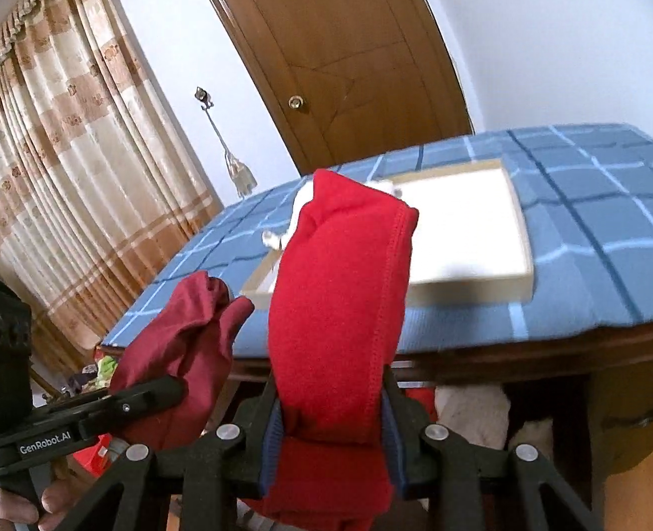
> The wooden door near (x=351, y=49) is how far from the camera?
Around 114.9 centimetres.
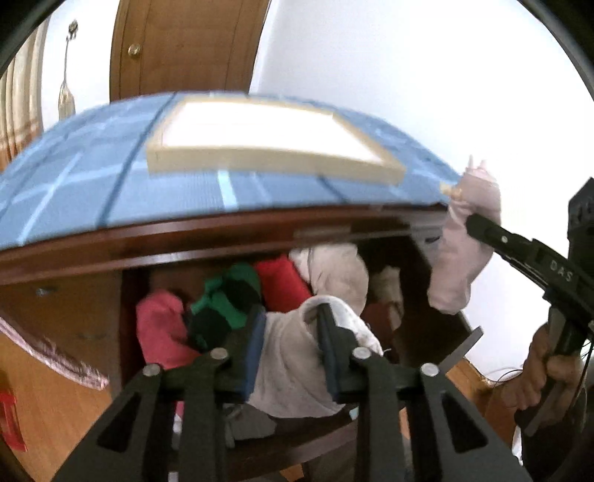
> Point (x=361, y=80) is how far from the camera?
Around 72.8 centimetres.
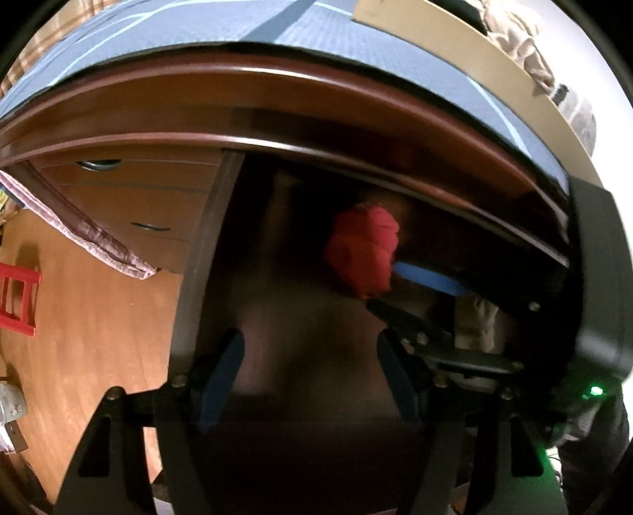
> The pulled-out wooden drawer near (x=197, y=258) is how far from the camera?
Around 9.4 centimetres.
